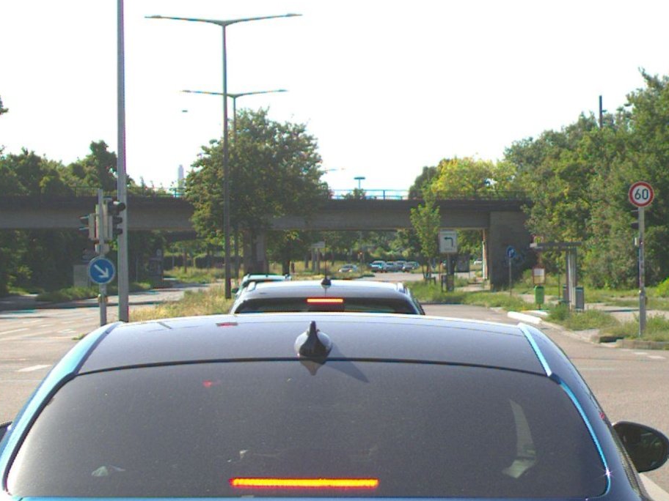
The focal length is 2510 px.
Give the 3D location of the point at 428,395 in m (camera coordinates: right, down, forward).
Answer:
(0.19, 0.29, 5.05)

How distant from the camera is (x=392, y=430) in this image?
16.4 ft

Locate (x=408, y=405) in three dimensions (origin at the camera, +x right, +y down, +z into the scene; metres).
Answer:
(0.15, 0.32, 5.16)

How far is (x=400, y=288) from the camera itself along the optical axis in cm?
1605

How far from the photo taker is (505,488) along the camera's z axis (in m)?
5.01

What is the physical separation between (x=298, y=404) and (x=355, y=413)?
4.7 inches

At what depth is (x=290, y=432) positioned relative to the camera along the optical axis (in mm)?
4644

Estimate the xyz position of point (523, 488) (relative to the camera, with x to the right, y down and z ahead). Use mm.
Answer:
(379, 473, 5019)

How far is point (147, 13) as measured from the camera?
61.9 m

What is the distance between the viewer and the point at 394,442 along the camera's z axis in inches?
196

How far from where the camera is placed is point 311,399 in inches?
198

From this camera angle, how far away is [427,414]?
17.0 feet

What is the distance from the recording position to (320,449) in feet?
16.0
